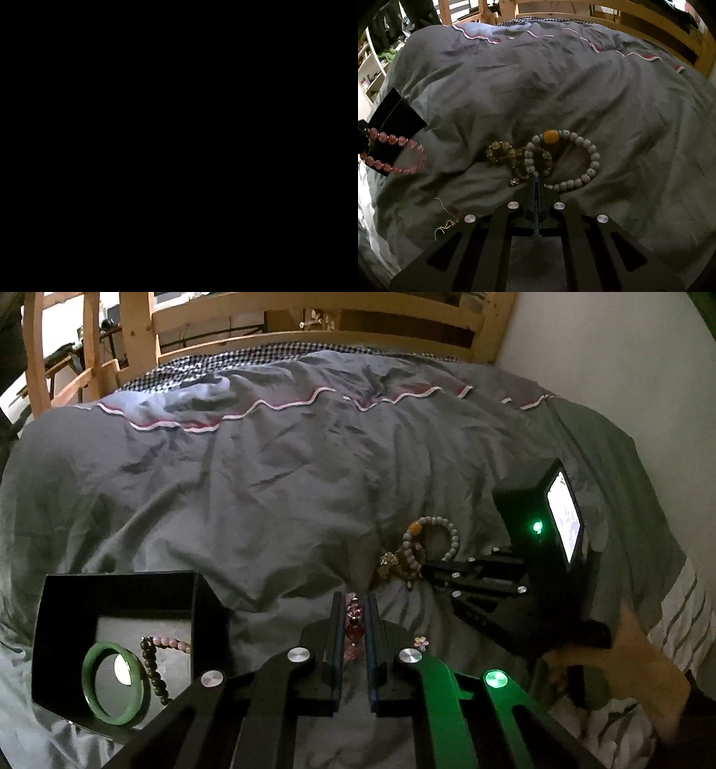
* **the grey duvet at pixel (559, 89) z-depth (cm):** 14.0
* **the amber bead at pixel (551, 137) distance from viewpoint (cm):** 12.5
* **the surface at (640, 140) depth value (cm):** 10.5
